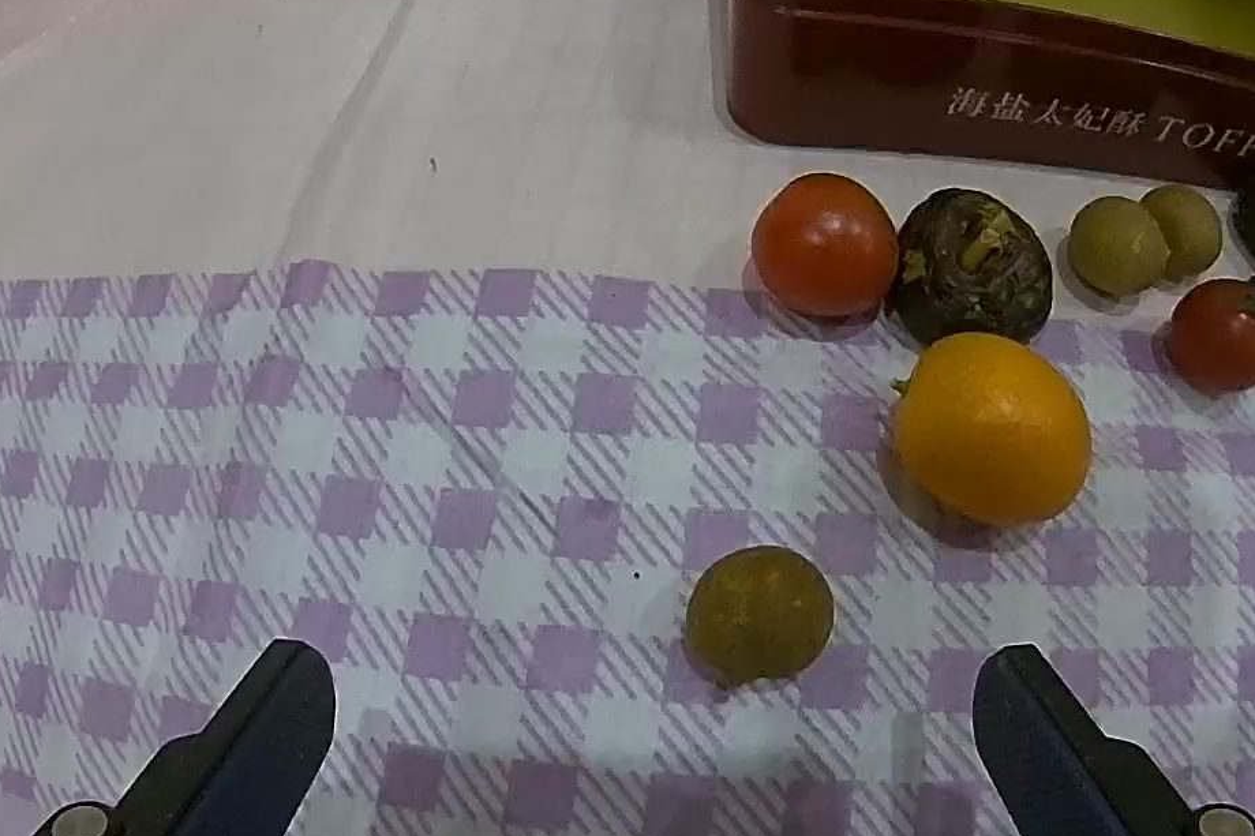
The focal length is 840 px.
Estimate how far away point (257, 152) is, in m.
0.216
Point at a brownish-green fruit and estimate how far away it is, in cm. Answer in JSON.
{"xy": [757, 613], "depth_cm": 14.1}
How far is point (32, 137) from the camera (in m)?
0.230
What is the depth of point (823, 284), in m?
0.171
